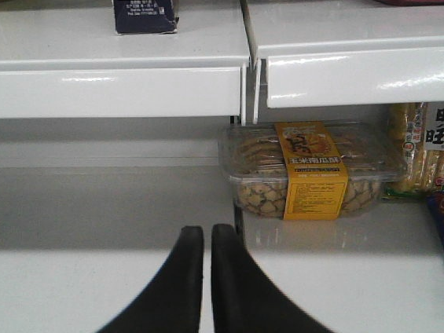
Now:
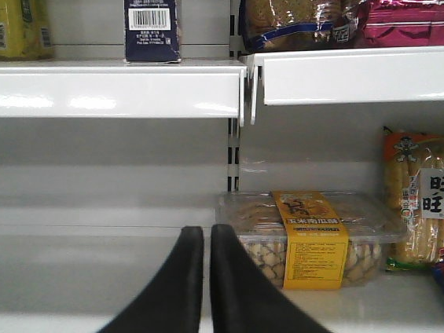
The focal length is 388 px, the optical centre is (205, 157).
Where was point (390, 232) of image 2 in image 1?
[389, 171]
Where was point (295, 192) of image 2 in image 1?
[298, 123]
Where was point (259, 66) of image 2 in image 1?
[263, 59]
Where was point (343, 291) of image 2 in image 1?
[340, 221]
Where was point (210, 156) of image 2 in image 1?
hidden
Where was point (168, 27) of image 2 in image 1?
out of view
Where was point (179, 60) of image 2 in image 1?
[175, 30]
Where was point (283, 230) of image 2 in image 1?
[284, 171]
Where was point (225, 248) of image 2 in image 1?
on the gripper
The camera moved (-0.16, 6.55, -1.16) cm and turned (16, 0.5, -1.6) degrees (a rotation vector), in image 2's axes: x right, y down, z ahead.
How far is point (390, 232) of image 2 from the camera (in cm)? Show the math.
Match in image 1: (389, 171)
Lens distortion: small
Without the rotation = (389, 171) rotated by (-16, -0.5, 1.6) degrees = (392, 289)
Shift in y = 289 - 232 = 57 px
Pixels from centre = 289 - 157 = 132 px
Depth = (focal length * move down - pixels from centre * move ahead) / shift = (388 * 6.55 - 132 * (-1.16)) / 57 = (2541.4 - (-153.12)) / 57 = 2694.52 / 57 = 47.3 cm
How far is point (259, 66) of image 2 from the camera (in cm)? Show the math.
Match in image 1: (263, 59)
Lens distortion: small
Without the rotation = (263, 59) rotated by (-16, -0.5, 1.6) degrees = (259, 171)
Shift in y = 171 - 66 = 105 px
Pixels from centre = 171 - 157 = 14 px
Depth = (focal length * move down - pixels from centre * move ahead) / shift = (388 * 6.55 - 14 * (-1.16)) / 105 = (2541.4 - (-16.24)) / 105 = 2557.64 / 105 = 24.4 cm
